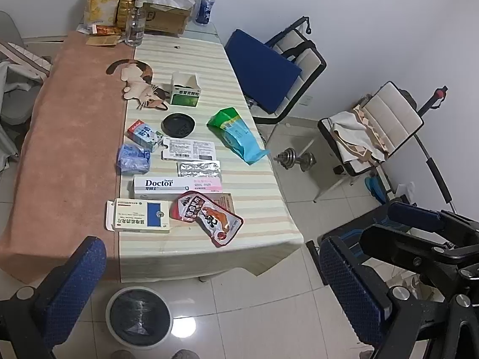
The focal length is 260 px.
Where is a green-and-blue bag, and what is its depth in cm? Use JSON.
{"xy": [237, 135], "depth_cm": 75.0}
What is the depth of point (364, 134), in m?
1.480
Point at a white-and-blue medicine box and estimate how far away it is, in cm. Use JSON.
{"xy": [139, 216], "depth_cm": 55.7}
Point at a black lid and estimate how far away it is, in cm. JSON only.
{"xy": [179, 123], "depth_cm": 75.9}
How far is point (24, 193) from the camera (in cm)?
50.1
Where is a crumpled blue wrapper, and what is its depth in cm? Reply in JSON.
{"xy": [134, 159], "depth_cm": 61.5}
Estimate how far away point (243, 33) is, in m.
1.310
